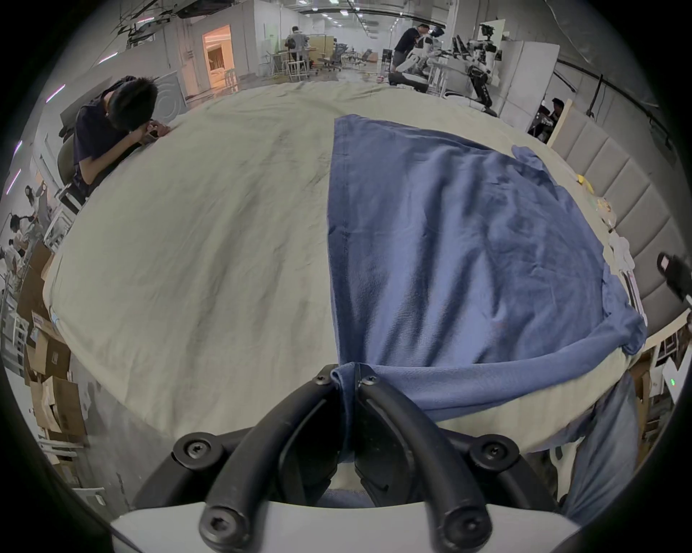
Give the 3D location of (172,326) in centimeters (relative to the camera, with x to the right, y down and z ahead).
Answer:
(-14.6, 4.1, 12.9)

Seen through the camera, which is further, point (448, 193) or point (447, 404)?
point (448, 193)

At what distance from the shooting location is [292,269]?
6.31 inches

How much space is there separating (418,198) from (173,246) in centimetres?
27.2

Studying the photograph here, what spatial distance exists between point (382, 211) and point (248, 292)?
0.144 m

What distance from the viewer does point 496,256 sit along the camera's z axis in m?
0.179

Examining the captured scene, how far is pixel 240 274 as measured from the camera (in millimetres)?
155

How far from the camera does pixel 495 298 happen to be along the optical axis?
0.507 ft

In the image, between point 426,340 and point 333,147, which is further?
point 333,147

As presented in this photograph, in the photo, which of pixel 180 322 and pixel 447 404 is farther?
pixel 180 322

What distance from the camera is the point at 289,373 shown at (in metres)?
0.124

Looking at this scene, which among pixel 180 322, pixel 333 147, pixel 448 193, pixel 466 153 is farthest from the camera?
pixel 466 153

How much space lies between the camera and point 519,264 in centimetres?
17.7

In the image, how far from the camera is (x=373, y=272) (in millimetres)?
165

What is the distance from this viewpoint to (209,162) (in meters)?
0.243

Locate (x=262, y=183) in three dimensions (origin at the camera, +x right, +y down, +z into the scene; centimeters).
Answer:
(-9.8, -10.9, 21.0)

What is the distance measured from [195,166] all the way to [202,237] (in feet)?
0.616

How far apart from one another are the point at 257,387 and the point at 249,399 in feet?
0.037

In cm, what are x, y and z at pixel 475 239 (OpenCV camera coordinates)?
(13.3, -3.9, 18.3)

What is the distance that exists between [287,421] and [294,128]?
15.65 inches

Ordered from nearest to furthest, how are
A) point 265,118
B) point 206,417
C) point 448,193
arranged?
point 206,417, point 448,193, point 265,118

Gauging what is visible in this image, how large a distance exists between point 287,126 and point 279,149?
0.104 meters

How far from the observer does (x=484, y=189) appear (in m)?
0.237
